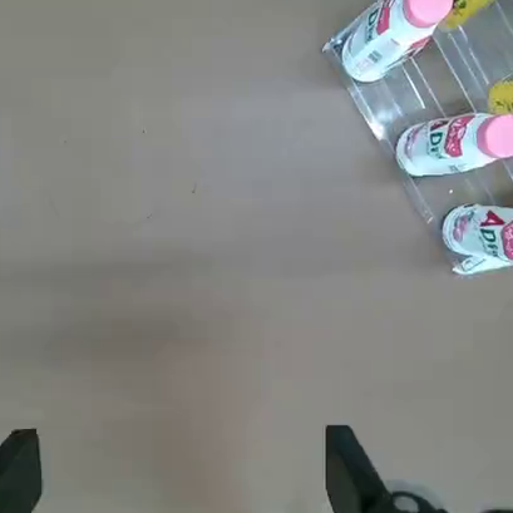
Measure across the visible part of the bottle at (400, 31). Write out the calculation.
Actual span ≈ 6.3 cm
Edge pixels: (378, 1), (415, 51)
Apparent span = √((415 - 378)² + (51 - 1)²) = 62 px
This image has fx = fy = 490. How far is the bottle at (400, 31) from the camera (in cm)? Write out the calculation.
Depth = focal length · actual span / apparent span = 490 · 6.3 / 62 = 49.8 cm
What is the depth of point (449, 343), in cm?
67.9
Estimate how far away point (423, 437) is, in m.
0.70
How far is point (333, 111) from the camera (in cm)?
63.2
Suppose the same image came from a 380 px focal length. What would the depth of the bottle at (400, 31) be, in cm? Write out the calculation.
Depth = focal length · actual span / apparent span = 380 · 6.3 / 62 = 38.6 cm
